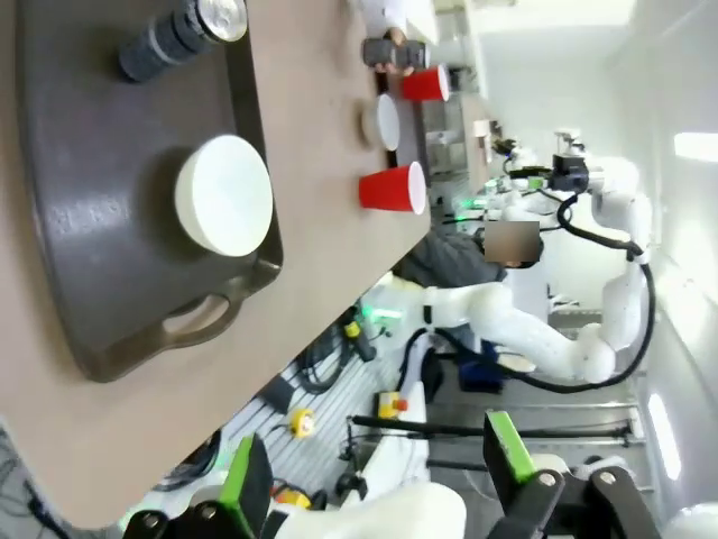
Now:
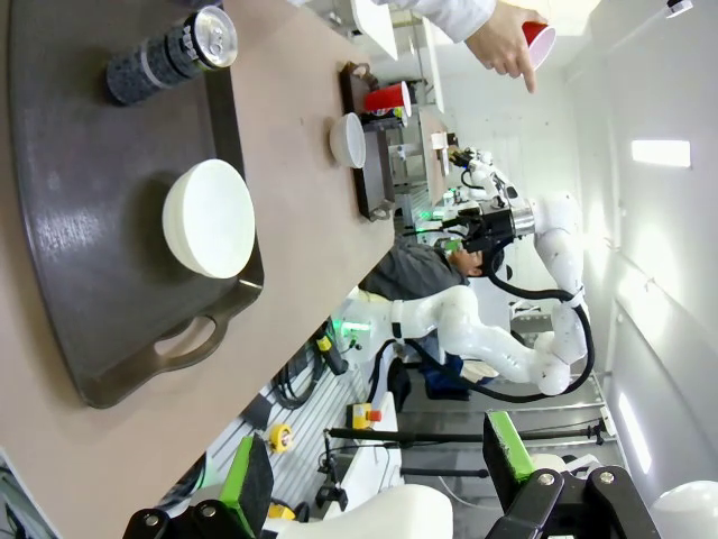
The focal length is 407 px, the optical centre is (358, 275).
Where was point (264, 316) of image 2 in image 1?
[284, 297]
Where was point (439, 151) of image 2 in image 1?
[481, 138]
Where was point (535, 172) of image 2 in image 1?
hidden
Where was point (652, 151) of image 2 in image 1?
[695, 144]
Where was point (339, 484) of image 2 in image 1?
[360, 473]
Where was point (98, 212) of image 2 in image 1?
[108, 187]
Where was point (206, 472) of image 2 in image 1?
[220, 454]
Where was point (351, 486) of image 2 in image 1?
[372, 476]
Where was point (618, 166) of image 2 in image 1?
[661, 161]
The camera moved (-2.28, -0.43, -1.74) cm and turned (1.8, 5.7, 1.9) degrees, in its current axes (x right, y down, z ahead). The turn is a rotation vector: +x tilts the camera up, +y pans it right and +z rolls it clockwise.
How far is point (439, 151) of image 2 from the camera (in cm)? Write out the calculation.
Same point in image 1: (481, 138)
Lens distortion: too large to triangulate
Depth by eye ≈ 291.7 cm
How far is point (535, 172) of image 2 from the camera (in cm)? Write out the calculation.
Same point in image 1: hidden, so can't triangulate
Depth by eye ≈ 452.1 cm
